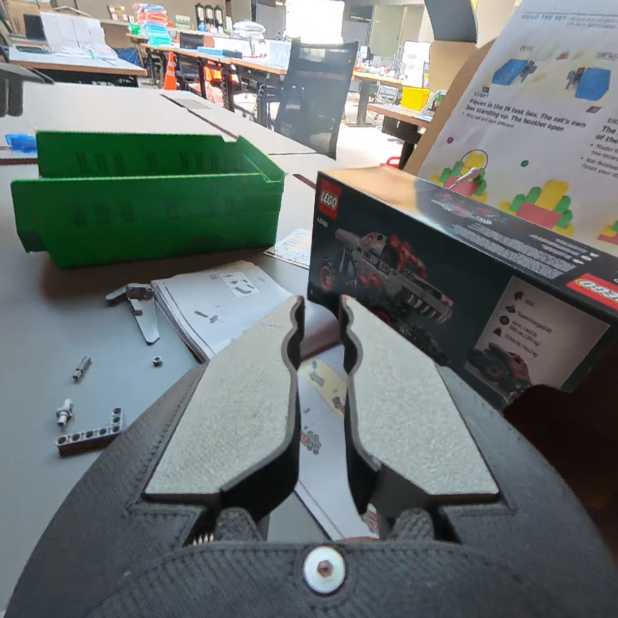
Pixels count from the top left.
<question>Is the spot at pixel column 128, row 112 nearer to the camera than the spot at pixel column 52, row 21, or the other way round?</question>
<answer>the spot at pixel column 128, row 112</answer>
<question>For my depth test, please say which of the spot at pixel column 423, row 146 and the spot at pixel column 27, row 146 is the farther object.</question>
<answer>the spot at pixel column 27, row 146</answer>
<question>What is the distance between the camera and the spot at pixel column 123, row 452?</question>
<answer>7.1 cm</answer>
<question>What's the camera depth reading for the spot at pixel column 487, row 234?</question>
<answer>24.2 cm</answer>
